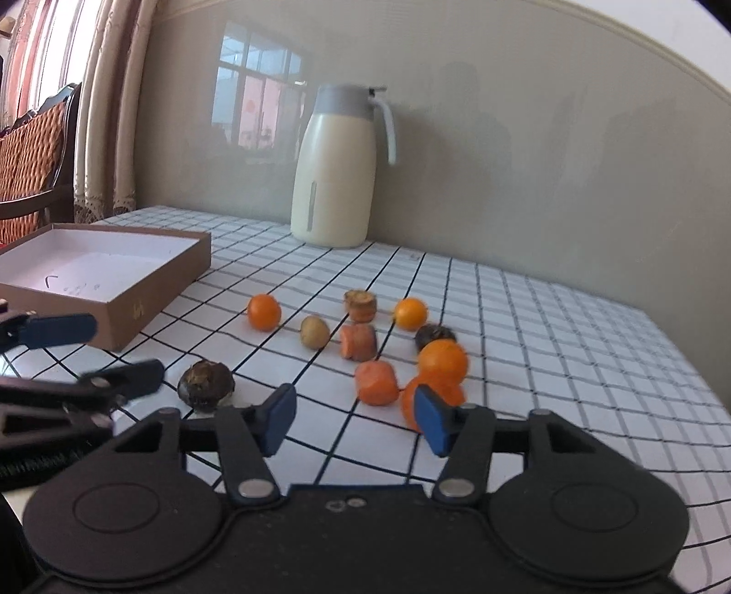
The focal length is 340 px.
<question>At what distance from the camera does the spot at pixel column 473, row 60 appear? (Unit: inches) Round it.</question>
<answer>Somewhere near 18 in.</answer>
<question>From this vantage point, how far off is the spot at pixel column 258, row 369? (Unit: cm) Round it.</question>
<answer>Around 26 cm.</answer>
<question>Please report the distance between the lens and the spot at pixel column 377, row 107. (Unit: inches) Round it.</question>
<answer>Roughly 19 in from the viewpoint.</answer>
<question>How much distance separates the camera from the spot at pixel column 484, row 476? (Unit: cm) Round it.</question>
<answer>Roughly 6 cm.</answer>
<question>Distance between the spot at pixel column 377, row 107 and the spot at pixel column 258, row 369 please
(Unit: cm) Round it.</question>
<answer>It's about 46 cm.</answer>
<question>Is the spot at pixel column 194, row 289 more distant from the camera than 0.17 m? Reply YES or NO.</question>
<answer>YES</answer>
